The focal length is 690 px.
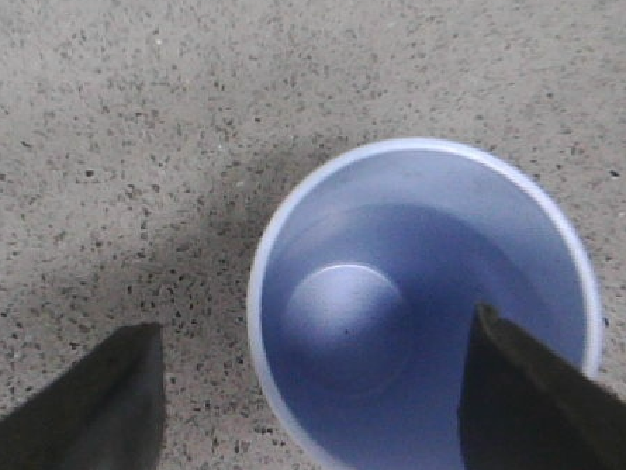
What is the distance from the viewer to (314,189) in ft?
0.514

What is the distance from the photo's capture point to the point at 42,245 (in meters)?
0.248

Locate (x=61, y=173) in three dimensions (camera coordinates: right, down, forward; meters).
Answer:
(-0.092, -0.023, 0.253)

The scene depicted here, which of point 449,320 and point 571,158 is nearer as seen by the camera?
point 449,320

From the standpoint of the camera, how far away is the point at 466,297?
21.5 cm

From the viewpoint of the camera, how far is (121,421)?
9.3cm

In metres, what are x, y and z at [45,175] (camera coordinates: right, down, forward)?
(-0.098, -0.022, 0.253)

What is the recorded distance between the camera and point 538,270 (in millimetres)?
172

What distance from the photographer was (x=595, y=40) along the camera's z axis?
0.948 ft

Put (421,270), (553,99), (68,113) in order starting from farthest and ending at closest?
(553,99), (68,113), (421,270)

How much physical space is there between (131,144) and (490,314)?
18.1 cm

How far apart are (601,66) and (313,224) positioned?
0.528ft

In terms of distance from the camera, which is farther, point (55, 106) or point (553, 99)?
point (553, 99)

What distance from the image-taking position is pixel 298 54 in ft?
0.897

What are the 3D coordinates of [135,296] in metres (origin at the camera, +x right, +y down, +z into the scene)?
(-0.063, 0.022, 0.248)

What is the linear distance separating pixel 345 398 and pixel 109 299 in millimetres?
91

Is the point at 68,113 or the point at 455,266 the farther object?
the point at 68,113

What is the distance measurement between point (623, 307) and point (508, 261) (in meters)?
0.107

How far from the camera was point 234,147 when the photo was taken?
0.263 metres

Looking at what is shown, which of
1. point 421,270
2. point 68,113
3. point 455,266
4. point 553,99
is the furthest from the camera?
point 553,99

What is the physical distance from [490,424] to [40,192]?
7.79 inches

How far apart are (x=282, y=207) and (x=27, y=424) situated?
0.262 feet

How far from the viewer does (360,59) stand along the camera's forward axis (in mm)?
276
